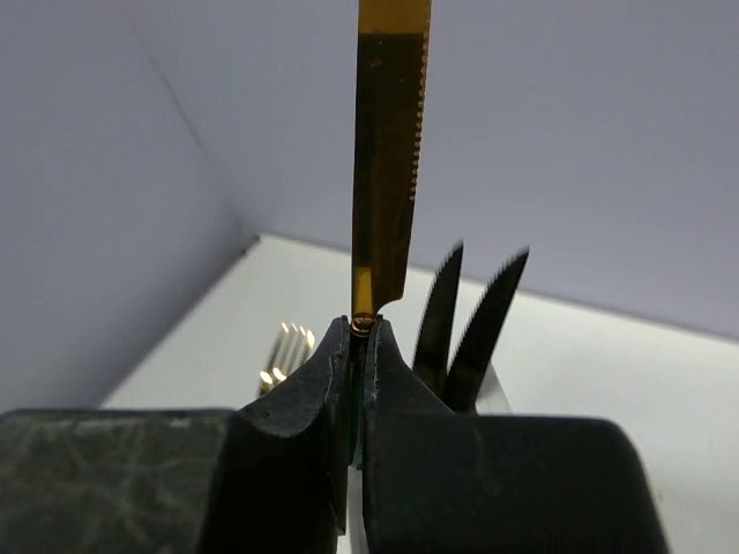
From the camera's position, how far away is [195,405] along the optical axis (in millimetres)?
436

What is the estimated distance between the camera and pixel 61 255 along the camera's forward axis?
44.8 cm

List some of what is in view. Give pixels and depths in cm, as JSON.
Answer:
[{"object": "gold saw-edged knife blade", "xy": [389, 150], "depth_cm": 11.3}]

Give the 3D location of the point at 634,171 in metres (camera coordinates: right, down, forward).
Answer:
(0.170, -0.069, 0.299)

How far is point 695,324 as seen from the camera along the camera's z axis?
14.35 inches

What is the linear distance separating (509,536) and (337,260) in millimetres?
508

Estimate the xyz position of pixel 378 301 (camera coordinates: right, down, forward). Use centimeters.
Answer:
(0.0, 0.8, 13.8)

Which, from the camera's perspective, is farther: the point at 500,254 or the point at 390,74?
the point at 500,254

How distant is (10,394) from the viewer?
1.428ft

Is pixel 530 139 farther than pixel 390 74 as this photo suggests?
Yes

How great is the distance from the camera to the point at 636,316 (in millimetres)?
389

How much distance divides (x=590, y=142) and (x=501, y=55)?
8.2 centimetres

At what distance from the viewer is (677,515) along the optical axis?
0.285 metres

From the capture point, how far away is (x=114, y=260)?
1.620ft

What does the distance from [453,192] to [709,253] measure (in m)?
0.194

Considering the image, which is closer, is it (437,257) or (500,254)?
(500,254)

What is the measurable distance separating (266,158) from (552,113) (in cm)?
30.8

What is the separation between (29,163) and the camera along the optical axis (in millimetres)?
409
